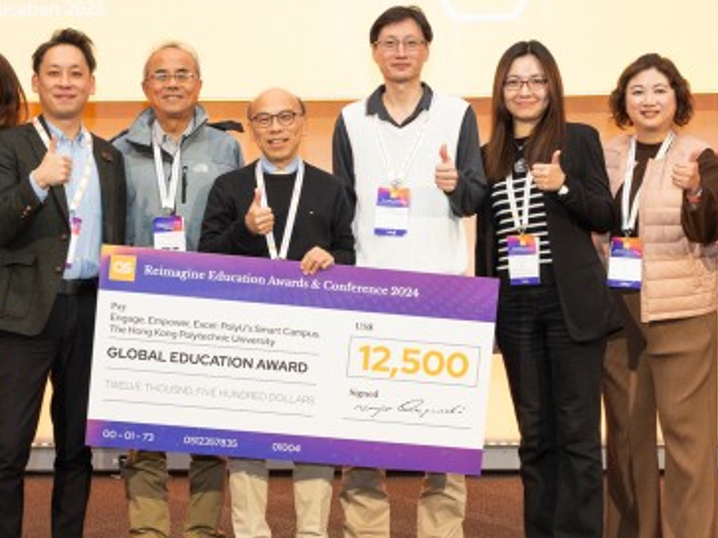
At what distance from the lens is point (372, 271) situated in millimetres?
3642

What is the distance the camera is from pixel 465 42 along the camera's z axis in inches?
225

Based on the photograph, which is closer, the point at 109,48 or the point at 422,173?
the point at 422,173

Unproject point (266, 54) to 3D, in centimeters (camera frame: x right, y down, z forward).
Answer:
(-43, -99, 565)

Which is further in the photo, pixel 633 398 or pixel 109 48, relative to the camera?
pixel 109 48

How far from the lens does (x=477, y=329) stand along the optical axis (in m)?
3.68

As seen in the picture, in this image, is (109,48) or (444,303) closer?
(444,303)

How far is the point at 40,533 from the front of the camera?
14.9 ft

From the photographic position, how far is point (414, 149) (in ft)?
12.6

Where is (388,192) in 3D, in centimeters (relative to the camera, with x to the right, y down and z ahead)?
(9, -23, 373)

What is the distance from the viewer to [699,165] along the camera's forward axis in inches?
153

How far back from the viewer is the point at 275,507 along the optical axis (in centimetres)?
520

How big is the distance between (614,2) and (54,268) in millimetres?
3211

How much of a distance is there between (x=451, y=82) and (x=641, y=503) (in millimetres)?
2381

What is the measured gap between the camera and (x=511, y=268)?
3.68 metres

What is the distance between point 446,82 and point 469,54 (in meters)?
0.16

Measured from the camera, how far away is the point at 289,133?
3.69m

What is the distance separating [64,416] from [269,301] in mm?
710

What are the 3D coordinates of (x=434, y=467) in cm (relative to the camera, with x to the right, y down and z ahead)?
(22, 59, 368)

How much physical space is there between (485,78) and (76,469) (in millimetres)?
2913

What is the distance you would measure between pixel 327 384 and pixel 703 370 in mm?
1204
